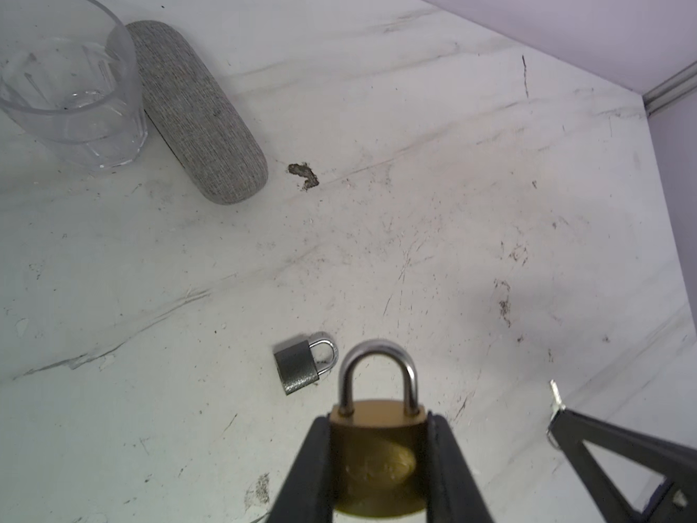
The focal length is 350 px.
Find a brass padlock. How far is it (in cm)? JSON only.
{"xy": [377, 429], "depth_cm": 8.0}
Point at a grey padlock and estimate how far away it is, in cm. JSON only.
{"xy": [301, 369], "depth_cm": 28.4}
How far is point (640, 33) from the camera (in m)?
0.547
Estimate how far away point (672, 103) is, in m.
0.634
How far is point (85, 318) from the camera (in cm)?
25.1
